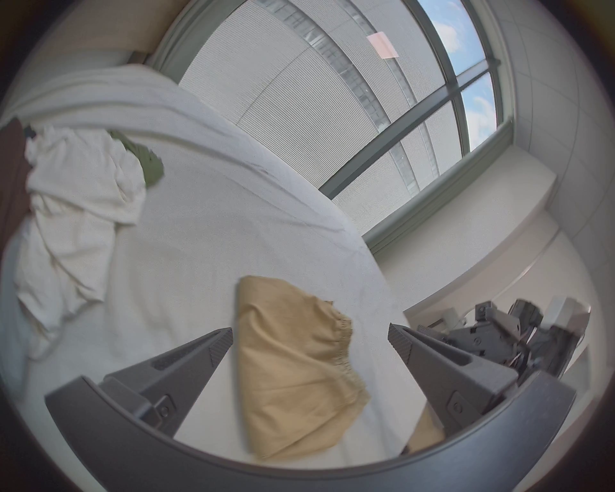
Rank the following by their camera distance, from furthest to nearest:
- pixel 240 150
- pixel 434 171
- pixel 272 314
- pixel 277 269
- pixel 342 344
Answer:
pixel 434 171
pixel 240 150
pixel 277 269
pixel 342 344
pixel 272 314

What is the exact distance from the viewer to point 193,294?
190 mm

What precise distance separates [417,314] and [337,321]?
2.20m

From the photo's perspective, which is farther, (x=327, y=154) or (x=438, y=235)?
(x=438, y=235)

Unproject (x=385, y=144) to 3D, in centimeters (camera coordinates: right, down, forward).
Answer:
(60.9, -79.9, 110.0)

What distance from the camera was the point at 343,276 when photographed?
1.887ft

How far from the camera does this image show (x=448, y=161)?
4.268 ft

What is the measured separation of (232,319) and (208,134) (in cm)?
59.7

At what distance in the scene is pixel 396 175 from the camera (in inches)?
52.88

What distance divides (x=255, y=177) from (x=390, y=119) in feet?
4.21

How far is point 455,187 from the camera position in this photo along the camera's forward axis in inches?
55.03

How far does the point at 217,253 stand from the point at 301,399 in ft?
0.81

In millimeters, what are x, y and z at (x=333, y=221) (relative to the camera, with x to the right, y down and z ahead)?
(145, -140, 925)

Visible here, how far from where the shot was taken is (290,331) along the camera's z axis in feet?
0.75

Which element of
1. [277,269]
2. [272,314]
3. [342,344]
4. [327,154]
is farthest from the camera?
[327,154]

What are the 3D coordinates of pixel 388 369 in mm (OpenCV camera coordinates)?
(241, 369, 396)

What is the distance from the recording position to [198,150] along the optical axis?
360 millimetres

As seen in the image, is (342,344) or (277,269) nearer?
(342,344)

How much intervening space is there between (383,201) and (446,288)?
1188 mm

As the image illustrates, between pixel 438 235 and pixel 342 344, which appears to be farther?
pixel 438 235

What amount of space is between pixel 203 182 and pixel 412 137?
1.57 m

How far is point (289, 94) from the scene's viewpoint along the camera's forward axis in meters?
0.82

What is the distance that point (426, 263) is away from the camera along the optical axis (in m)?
1.57
